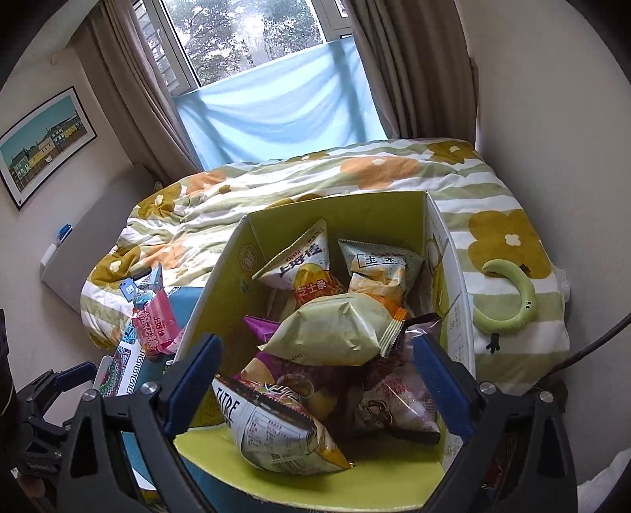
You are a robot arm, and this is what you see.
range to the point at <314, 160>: 984 millimetres.
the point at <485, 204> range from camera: 577 millimetres.
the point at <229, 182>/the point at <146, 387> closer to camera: The point at <146, 387>.
